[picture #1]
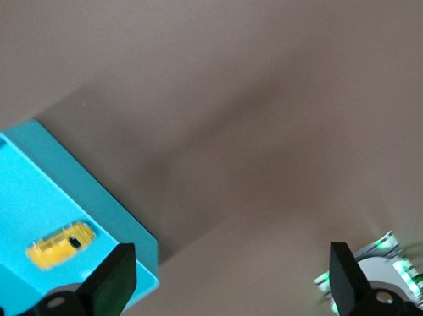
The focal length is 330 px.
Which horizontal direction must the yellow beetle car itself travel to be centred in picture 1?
right
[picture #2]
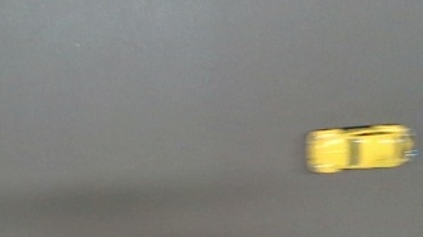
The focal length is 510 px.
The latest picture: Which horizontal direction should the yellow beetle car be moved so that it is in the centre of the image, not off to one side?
left
